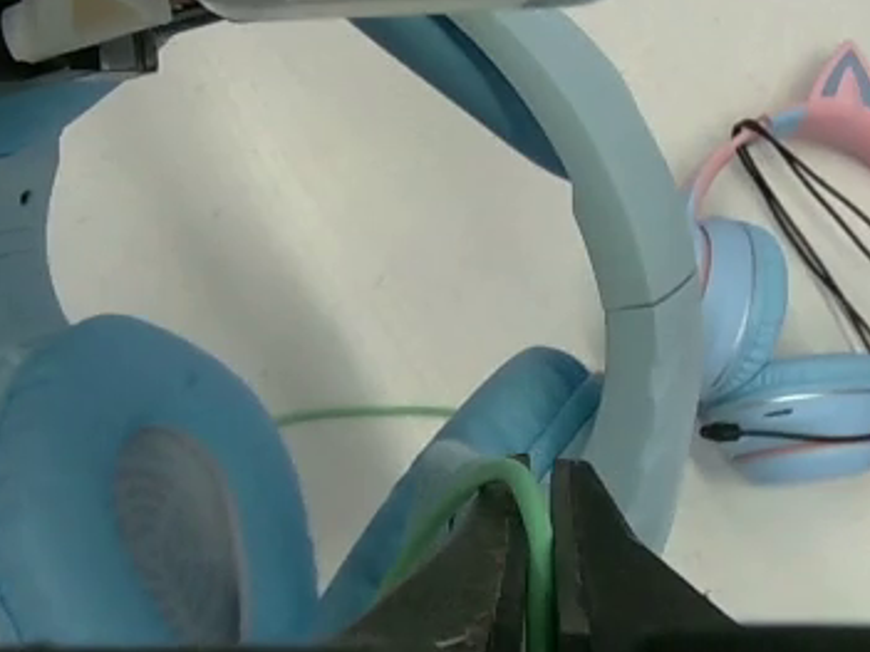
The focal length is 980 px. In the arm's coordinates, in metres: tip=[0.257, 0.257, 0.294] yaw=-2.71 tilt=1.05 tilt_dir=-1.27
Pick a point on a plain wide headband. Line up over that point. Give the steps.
Plain wide headband: pixel (521, 68)
Where the gripper would land: (387, 501)
Offset right in the image ≈ -0.001 m
Offset up in the image ≈ 0.069 m
Image right, in the arm's axes = (cos(yaw), sin(yaw)) = (cos(-2.71), sin(-2.71)) = (-0.908, -0.418)
Image up, in the arm's axes = (-sin(yaw), cos(yaw)) = (0.418, -0.908)
Move = offset right · image right + offset up · image up = -0.001 · (-0.908, -0.418) + 0.069 · (0.418, -0.908) = (0.030, -0.062) m
Goal = tip + move = (0.257, 0.257) + (0.030, -0.062) = (0.287, 0.195) m
Distance to move = √(0.030² + (-0.062)²) = 0.069 m
Lined up to begin with (within 0.02 m)? 0.069 ≥ 0.02, so no
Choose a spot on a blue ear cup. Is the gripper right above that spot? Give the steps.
Blue ear cup: pixel (135, 519)
Where the gripper would land: (387, 501)
Offset right in the image ≈ -0.074 m
Offset up in the image ≈ -0.007 m
Image right, in the arm's axes = (cos(yaw), sin(yaw)) = (cos(-2.71), sin(-2.71)) = (-0.908, -0.418)
Image up, in the arm's axes = (-sin(yaw), cos(yaw)) = (0.418, -0.908)
Move = offset right · image right + offset up · image up = -0.074 · (-0.908, -0.418) + (-0.007) · (0.418, -0.908) = (0.064, 0.037) m
Goal = tip + move = (0.257, 0.257) + (0.064, 0.037) = (0.321, 0.294) m
Distance to move = √(0.064² + 0.037²) = 0.074 m
Lined up (within 0.02 m)? 0.074 ≥ 0.02, so no
